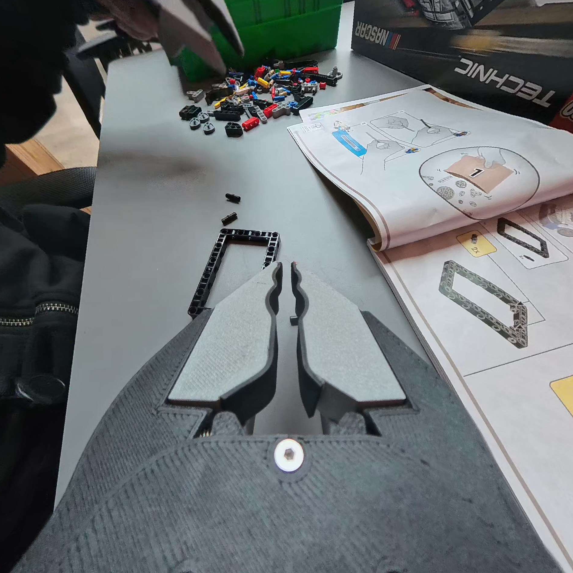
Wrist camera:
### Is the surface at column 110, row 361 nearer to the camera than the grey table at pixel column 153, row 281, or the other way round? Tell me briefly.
Looks like the surface at column 110, row 361.

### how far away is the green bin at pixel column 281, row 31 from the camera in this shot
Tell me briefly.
Roughly 15.5 inches.

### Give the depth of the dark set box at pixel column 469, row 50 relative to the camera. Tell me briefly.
I'd estimate 11.1 inches.

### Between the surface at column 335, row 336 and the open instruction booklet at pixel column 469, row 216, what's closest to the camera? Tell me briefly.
Looks like the surface at column 335, row 336.

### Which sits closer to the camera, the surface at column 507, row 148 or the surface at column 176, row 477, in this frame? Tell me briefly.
The closer one is the surface at column 176, row 477.

